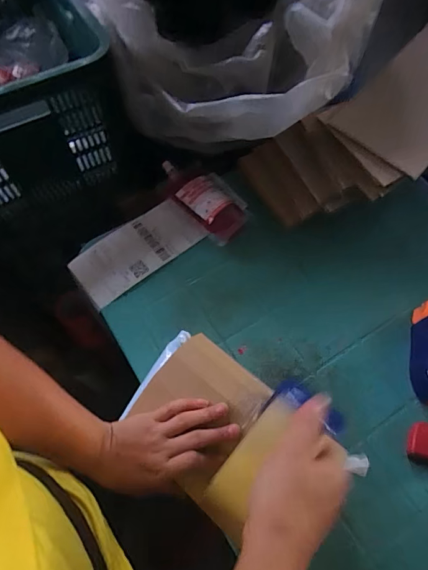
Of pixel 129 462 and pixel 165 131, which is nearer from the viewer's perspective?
pixel 129 462

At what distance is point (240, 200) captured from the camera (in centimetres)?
67.1

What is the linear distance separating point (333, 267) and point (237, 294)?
0.532 ft

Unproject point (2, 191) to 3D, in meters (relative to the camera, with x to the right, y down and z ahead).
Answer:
(-0.370, -0.161, 0.699)

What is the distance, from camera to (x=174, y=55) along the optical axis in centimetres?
57.6

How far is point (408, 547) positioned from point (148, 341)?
42.7 centimetres

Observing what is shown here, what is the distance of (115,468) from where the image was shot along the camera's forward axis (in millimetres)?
398

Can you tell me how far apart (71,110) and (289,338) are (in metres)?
0.498

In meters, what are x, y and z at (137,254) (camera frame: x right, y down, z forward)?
(-0.123, -0.048, 0.640)

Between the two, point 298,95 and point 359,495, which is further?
point 298,95

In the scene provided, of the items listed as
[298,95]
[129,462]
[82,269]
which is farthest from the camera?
[82,269]

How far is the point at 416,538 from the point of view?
0.462 metres

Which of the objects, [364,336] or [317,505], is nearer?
[317,505]

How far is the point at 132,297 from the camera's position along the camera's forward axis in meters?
0.617

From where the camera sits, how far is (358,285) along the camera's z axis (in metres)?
0.624

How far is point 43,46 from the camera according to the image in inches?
36.23

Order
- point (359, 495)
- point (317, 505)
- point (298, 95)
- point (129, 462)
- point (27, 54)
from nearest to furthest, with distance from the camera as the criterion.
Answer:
point (317, 505), point (129, 462), point (359, 495), point (298, 95), point (27, 54)

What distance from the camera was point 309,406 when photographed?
30.5 cm

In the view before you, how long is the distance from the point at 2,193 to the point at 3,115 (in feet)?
0.528

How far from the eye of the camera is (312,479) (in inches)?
9.97

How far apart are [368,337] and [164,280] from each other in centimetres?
32.5

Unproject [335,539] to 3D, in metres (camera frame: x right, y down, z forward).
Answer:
(0.145, 0.305, 0.454)

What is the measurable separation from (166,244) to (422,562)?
0.548 m
